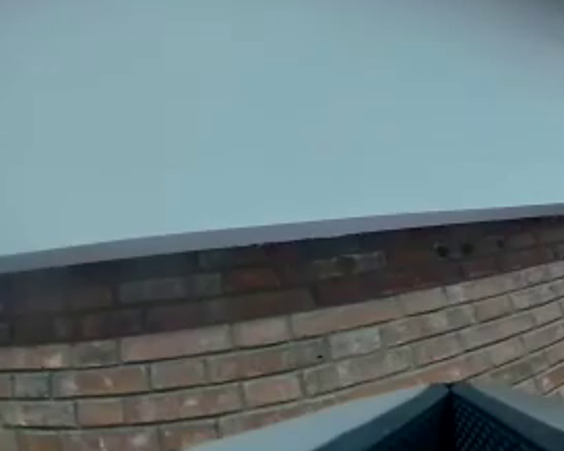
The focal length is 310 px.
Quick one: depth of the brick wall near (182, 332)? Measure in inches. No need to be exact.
The brick wall near (182, 332) lies at roughly 26in from the camera.
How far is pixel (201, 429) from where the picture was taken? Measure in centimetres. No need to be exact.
The camera is separated from pixel (201, 429) by 59cm.
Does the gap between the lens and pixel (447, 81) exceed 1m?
no
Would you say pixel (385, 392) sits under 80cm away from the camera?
yes
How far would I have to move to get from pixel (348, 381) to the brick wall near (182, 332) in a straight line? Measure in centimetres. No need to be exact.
Taking depth into account, pixel (348, 381) and the brick wall near (182, 332) are 35cm apart.
